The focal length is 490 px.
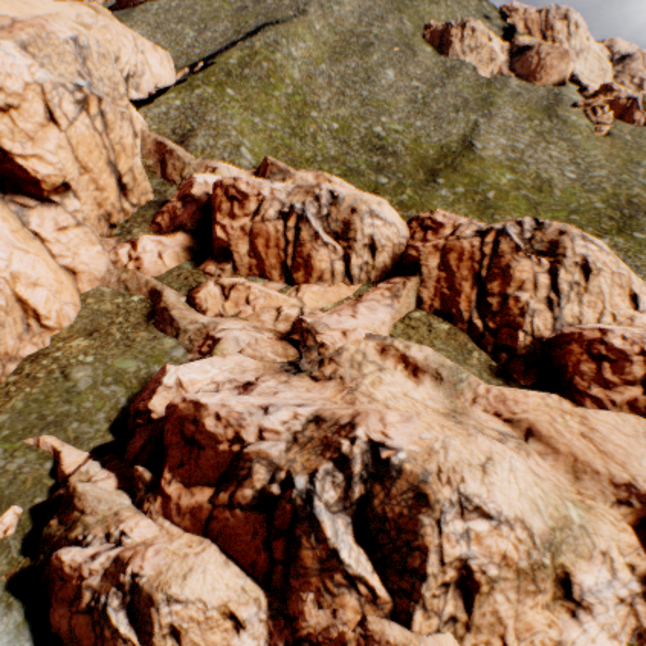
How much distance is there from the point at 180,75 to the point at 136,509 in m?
66.0

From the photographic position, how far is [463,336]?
3694 centimetres

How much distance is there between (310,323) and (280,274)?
31.5 feet

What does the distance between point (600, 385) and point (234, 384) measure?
22.4m

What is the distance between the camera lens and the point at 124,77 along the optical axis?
5775cm

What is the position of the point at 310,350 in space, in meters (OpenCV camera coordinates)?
(-0.86, 1.82, 31.20)

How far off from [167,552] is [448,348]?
24.0 m

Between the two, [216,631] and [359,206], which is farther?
[359,206]

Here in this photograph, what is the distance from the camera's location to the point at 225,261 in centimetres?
4160

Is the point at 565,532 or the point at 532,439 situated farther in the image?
the point at 532,439

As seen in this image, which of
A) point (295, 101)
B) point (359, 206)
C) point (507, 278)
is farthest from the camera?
point (295, 101)

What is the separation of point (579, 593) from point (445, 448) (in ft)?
27.0

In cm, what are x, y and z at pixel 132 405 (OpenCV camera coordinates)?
(-1124, 487, 2770)

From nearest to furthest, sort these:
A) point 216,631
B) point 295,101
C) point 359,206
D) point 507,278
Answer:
point 216,631, point 507,278, point 359,206, point 295,101

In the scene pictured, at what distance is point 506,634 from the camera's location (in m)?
18.5

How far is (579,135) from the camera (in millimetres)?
72106

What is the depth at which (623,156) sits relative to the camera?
227 ft

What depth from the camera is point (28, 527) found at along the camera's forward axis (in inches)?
837

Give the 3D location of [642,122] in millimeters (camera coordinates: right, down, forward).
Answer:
(47128, -29441, 78340)

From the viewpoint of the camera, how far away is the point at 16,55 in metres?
35.4

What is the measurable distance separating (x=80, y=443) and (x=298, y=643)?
612 inches

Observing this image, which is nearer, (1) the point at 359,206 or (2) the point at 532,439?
(2) the point at 532,439

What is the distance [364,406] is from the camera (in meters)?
25.4
